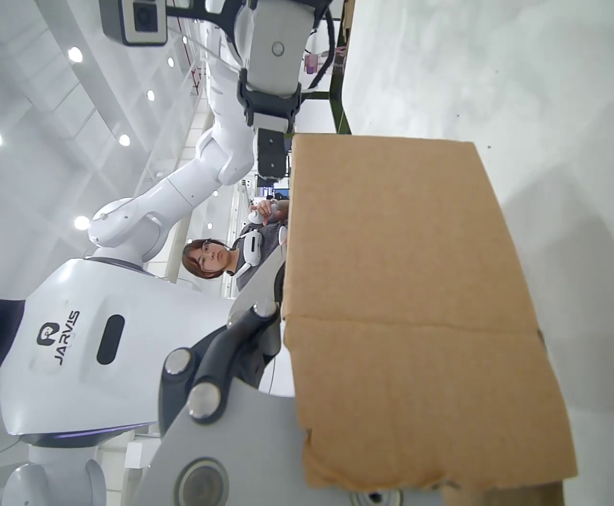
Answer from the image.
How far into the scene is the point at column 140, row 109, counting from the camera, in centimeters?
The camera is 494.8 cm from the point at column 140, row 109.
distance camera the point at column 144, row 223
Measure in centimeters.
Roughly 47.4 cm.
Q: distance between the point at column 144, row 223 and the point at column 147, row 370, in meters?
My estimate is 0.290 m.
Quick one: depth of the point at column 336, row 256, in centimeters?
Close to 6.8 cm.
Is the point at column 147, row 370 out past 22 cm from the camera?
yes
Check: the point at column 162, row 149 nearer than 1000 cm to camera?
yes
